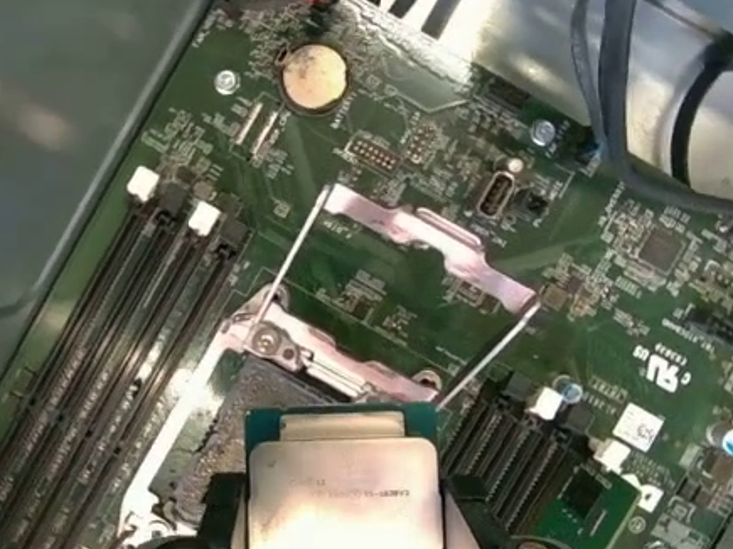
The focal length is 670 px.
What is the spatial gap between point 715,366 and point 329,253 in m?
0.129

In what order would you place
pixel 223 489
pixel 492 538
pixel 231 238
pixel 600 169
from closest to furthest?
pixel 492 538, pixel 223 489, pixel 231 238, pixel 600 169

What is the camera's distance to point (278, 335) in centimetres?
20.3

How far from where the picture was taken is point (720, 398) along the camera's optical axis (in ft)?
0.739

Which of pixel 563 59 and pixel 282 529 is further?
pixel 563 59

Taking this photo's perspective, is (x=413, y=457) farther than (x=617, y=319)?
No

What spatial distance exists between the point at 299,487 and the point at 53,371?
100 millimetres

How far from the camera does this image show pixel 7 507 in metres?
0.207

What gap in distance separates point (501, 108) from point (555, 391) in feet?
0.298

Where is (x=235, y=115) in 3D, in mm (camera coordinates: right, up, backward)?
(-41, 50, -206)

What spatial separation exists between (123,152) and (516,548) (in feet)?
0.519

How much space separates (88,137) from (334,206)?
76 millimetres

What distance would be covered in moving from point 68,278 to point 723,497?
0.726ft

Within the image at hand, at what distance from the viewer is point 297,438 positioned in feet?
0.510

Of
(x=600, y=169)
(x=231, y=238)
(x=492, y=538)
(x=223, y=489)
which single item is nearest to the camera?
(x=492, y=538)

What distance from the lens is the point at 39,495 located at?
8.16 inches

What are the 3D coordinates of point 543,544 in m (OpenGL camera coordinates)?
(0.029, -0.045, -0.117)

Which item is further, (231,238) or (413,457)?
(231,238)

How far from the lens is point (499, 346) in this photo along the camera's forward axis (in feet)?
0.701

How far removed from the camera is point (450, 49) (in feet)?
0.692

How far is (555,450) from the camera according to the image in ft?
0.716

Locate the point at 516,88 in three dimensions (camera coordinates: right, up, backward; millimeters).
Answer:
(46, 58, -210)

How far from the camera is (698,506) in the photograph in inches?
8.91
